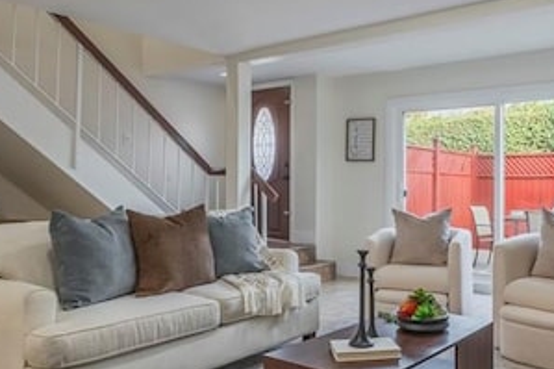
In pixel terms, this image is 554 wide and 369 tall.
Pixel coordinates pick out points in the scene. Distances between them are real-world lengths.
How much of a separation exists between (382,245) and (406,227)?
256 millimetres

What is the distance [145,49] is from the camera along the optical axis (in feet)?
22.4

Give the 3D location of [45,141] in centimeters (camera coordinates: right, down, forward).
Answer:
(-177, -33, 471)

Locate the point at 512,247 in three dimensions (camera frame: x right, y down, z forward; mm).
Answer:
(1553, 416, 3392)

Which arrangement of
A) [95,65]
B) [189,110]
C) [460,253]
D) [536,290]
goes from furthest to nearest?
[189,110] > [95,65] > [460,253] > [536,290]

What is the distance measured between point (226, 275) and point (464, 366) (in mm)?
1654

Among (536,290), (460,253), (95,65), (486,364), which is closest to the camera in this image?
(486,364)

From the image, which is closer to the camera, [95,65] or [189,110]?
[95,65]

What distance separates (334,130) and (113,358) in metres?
4.32

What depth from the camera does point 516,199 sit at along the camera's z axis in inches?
200

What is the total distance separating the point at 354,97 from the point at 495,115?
172 centimetres

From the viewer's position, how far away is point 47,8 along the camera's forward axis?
429 centimetres

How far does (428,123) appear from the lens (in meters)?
5.76

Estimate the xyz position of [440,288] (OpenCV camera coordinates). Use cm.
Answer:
(124, 78, 397)

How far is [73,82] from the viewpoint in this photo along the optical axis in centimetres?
607

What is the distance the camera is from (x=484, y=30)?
13.7ft

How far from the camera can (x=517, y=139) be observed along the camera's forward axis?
5019 mm

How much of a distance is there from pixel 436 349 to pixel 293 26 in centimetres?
304

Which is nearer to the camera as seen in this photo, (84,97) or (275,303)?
(275,303)

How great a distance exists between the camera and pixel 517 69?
4.89m

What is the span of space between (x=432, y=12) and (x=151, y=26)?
2.22m

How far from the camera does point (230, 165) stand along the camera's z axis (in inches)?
214

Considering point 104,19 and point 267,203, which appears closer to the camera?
point 104,19
